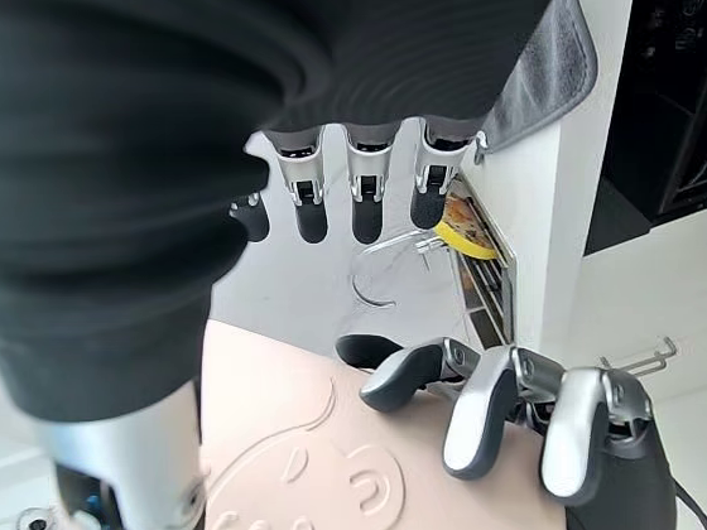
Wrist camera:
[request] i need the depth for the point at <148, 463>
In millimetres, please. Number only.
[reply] 67
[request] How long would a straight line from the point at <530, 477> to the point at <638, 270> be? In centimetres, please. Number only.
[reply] 55.9
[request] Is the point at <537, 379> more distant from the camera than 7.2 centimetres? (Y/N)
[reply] Y.
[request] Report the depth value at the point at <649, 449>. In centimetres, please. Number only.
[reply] 14.2
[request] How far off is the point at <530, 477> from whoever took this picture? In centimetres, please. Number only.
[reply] 13.9
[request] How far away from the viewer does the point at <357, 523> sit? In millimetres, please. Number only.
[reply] 134
